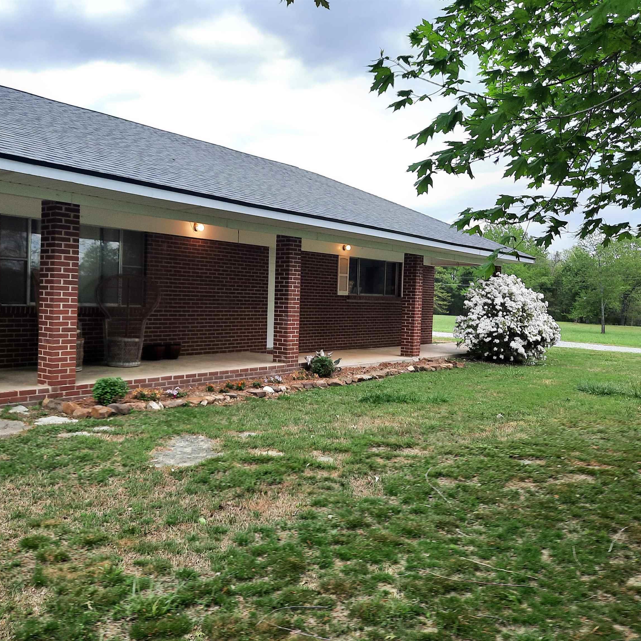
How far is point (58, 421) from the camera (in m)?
6.021
